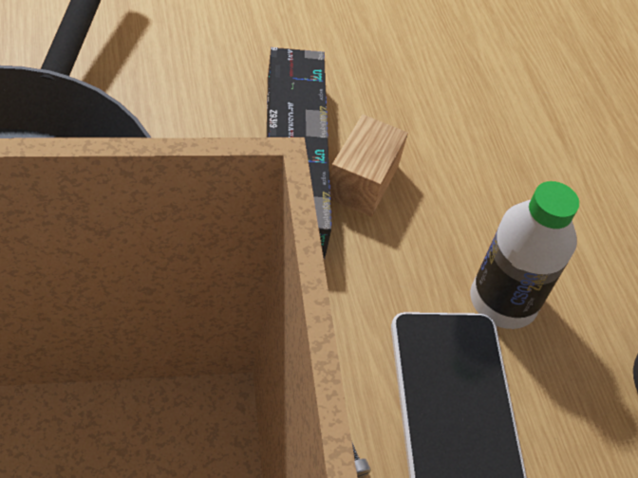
**Is the block @ [366, 165] or is the point at [149, 359] the farther one from the camera?**
block @ [366, 165]

**Estimate how far from the lens the bottle @ [527, 256] is. In metres, please. A rough figure will do.**
0.59

**How far into the scene is the point at [283, 88], counting from the camera? In metres, please. A rough figure will do.**
0.73

**I need the actual distance from the bottle @ [527, 256] to the block @ [366, 165], not the on-screen one. In metres, please. A rough figure will do.**
0.15

**dist the point at [346, 339] to the point at [485, 432]? In metres, please. A rough figure will do.**
0.12

**What's the 3D distance the point at [82, 411] to the point at [283, 88]? In metres, please. A rough figure will do.**
0.30

**How far off is the point at [485, 432] from whoever took this picture? In metres, please. A rough figure will do.**
0.60

**what is distance of the point at [82, 411] to the camera
In metres, please. A rough figure will do.**
0.58

